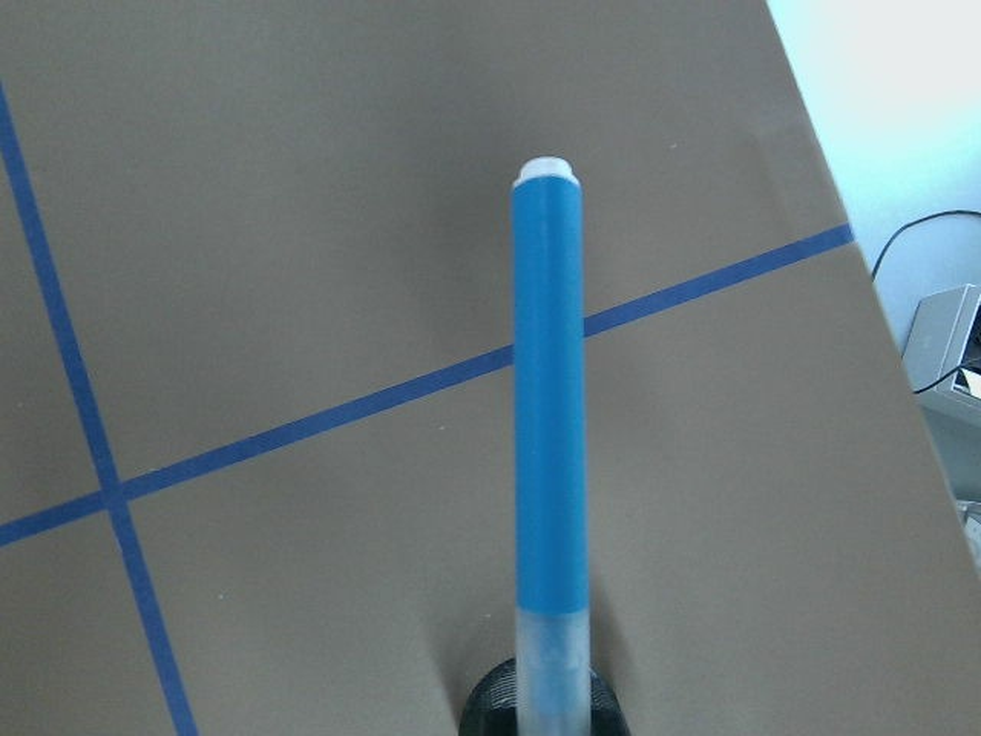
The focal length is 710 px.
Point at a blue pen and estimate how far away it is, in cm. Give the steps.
Pixel: (546, 198)
Edges: (517, 447), (585, 446)
Apparent size = √((585 - 517)² + (447 - 446)²) = 68 px
True size ≈ 1.5 cm
Distance from the camera = focal length · true size / apparent size = 710 · 1.5 / 68 = 15.7 cm
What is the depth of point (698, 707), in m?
0.369
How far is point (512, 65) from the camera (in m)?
0.391
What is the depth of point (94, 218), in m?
0.379
